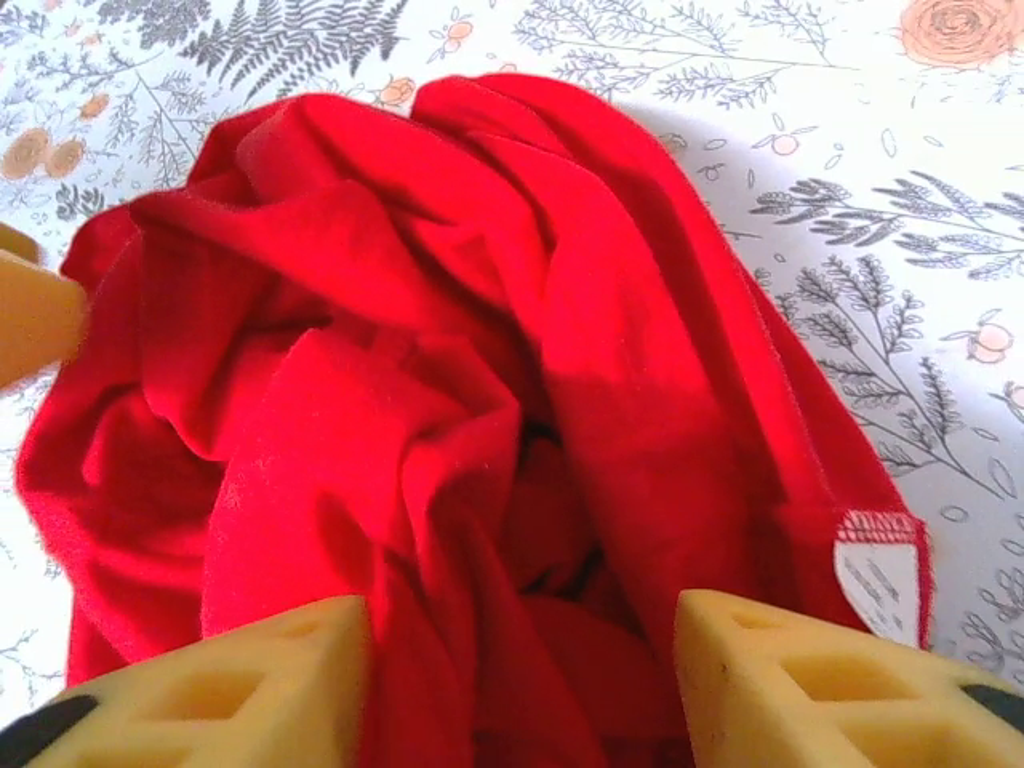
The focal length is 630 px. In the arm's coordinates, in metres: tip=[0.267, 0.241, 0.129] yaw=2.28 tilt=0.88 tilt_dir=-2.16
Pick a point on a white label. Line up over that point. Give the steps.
White label: at (877, 580)
Going straight down, the gripper lands at: (635, 633)
Gap right in the picture ≈ 0.056 m
Gap up in the picture ≈ 0.006 m
Picture right, in the arm's axes = (cos(yaw), sin(yaw)) = (cos(2.28), sin(2.28)) = (-0.651, 0.759)
Picture up, in the arm's axes = (-sin(yaw), cos(yaw)) = (-0.759, -0.651)
Move = gap right · picture right + gap up · picture up = 0.056 · (-0.651, 0.759) + 0.006 · (-0.759, -0.651) = (-0.041, 0.039) m
Target = tip + move = (0.267, 0.241) + (-0.041, 0.039) = (0.226, 0.280) m
Distance to move = √((-0.041)² + 0.039²) = 0.057 m
Lined up before the move (within 0.02 m)? 0.057 ≥ 0.02, so no
